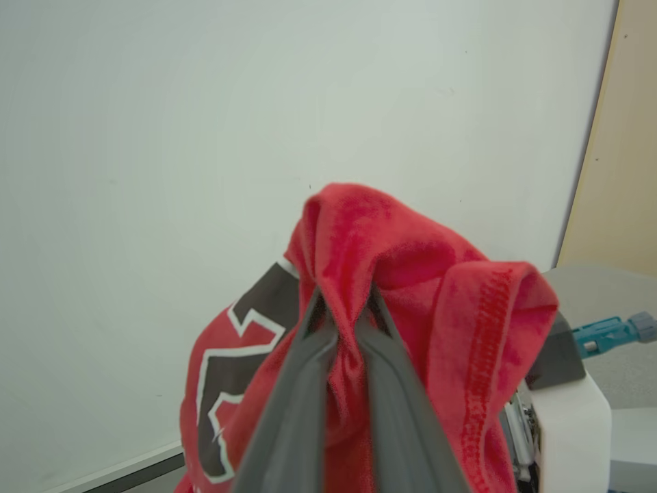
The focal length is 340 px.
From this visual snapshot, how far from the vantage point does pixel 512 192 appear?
1.23 m

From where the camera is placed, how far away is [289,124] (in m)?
0.68

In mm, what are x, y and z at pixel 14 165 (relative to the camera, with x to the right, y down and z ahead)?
(-431, -112, 457)

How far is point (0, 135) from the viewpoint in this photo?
44.3 centimetres

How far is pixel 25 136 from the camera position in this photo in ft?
1.50

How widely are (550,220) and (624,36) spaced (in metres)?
0.72

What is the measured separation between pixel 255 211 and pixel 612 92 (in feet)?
4.88

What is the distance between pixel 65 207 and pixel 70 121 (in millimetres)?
124

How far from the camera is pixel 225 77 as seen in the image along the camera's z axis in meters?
0.59

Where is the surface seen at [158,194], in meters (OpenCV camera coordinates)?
(-0.286, -0.087, 0.570)

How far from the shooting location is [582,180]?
54.04 inches

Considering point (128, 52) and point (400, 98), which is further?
point (400, 98)

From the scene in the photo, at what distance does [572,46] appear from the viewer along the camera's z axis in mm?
1240

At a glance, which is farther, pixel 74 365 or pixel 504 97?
pixel 504 97

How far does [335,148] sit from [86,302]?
554mm

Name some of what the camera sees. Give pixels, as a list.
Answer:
- red jersey (392,240)

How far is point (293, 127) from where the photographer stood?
0.68 m

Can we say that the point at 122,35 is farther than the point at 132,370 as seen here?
No
